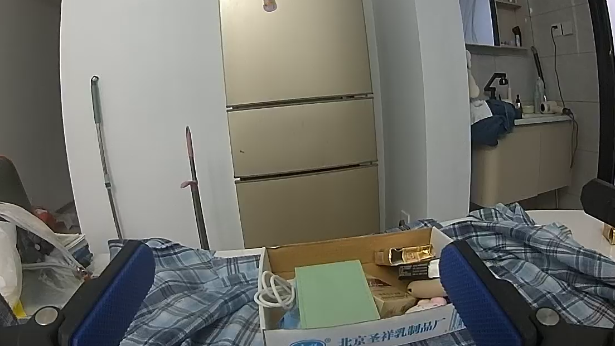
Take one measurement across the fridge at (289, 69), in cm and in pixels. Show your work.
Real span ≈ 51.3 cm
Edges: (224, 75), (368, 62)
Span in pixels = √((368 − 224)² + (75 − 62)²) = 145 px
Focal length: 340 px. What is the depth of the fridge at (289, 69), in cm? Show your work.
Distance from the camera = focal length × real span ÷ span in pixels = 340 × 51.3 ÷ 145 = 120.3 cm
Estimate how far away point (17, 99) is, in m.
2.410
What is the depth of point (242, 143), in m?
1.166
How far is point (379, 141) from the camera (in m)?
1.785
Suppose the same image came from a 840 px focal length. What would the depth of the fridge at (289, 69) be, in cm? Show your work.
Distance from the camera = focal length × real span ÷ span in pixels = 840 × 51.3 ÷ 145 = 297.2 cm
